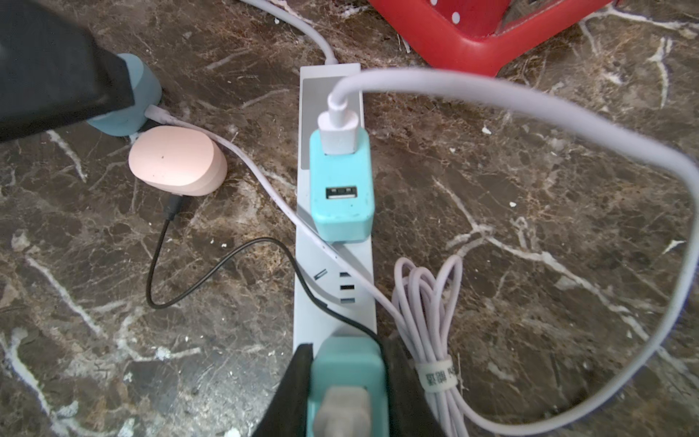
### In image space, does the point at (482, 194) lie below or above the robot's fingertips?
above

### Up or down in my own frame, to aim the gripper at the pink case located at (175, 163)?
up

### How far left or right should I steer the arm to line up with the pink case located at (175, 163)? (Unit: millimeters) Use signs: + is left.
+114

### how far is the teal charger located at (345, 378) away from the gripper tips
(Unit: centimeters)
1.5

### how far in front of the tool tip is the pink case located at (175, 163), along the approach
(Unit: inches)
3.7

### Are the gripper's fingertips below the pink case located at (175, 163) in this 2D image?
yes

